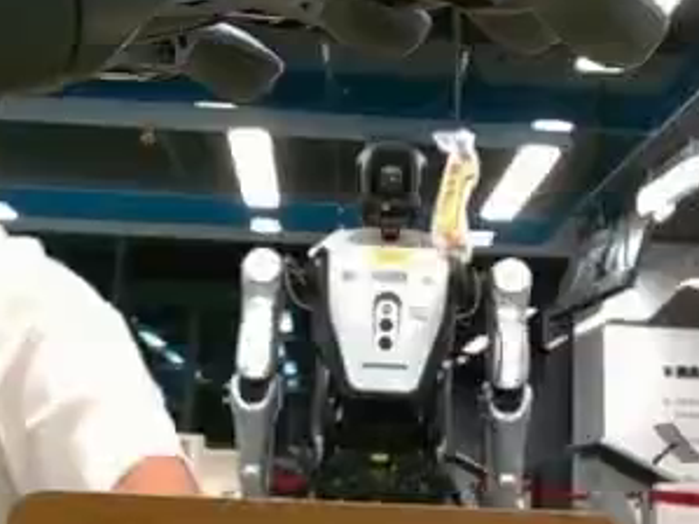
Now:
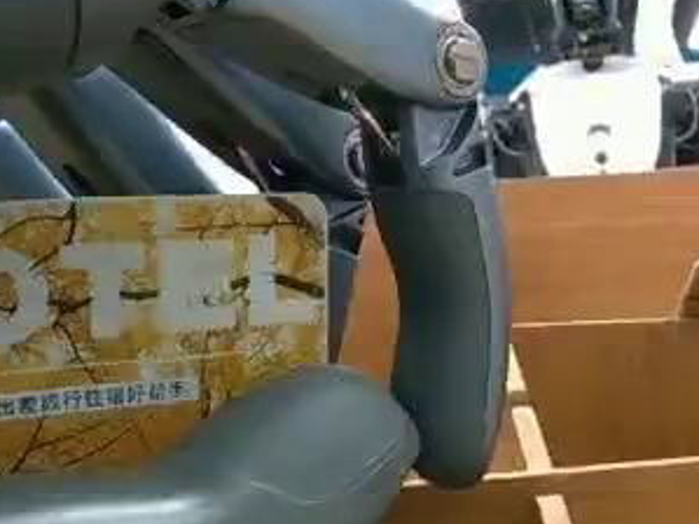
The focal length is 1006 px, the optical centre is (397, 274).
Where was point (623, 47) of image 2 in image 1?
[419, 223]
